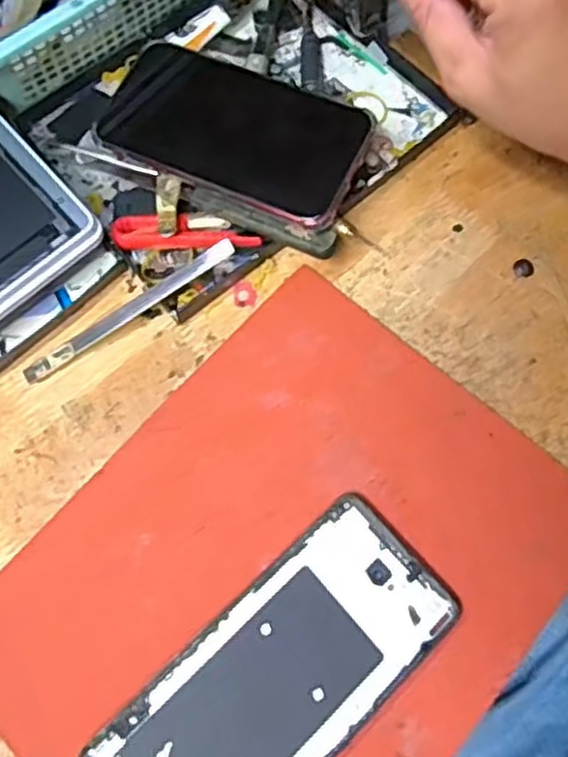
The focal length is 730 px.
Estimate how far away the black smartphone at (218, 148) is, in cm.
40.8
